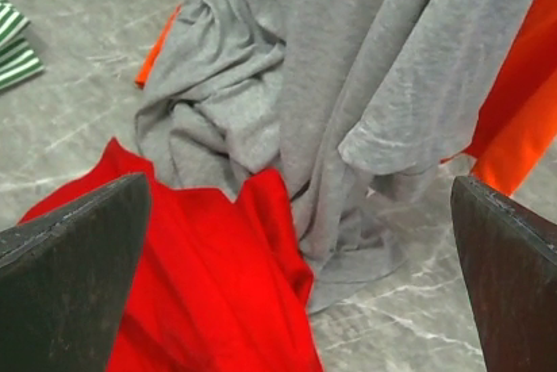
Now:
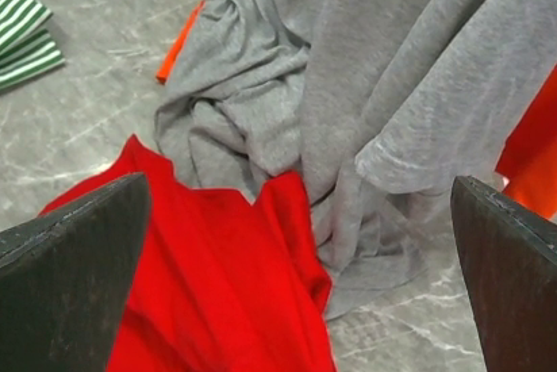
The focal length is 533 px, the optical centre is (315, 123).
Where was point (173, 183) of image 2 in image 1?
[155, 184]
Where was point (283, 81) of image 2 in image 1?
[259, 79]
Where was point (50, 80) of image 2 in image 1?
[29, 88]
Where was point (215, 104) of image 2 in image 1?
[194, 105]
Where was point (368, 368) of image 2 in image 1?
[352, 359]
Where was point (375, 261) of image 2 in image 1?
[356, 255]
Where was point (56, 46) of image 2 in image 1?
[34, 54]
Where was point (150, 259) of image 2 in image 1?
hidden
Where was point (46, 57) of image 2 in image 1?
[25, 65]
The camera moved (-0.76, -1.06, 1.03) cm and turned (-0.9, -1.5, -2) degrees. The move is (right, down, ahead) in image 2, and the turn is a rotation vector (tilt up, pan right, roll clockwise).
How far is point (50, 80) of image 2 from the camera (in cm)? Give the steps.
Match in image 1: (29, 88)
Lens distortion: small
Without the rotation = (29, 88) rotated by (0.9, 1.5, 2) degrees = (48, 71)
Parallax in y = 71 − 80 = -9 px, too small to triangulate
Depth by eye ≈ 51.9 cm
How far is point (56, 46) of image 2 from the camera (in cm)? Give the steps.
Match in image 1: (34, 54)
Lens distortion: small
Without the rotation = (34, 54) rotated by (0.9, 1.5, 2) degrees = (54, 37)
Parallax in y = 37 − 46 = -9 px, too small to triangulate
Depth by eye ≈ 52.3 cm
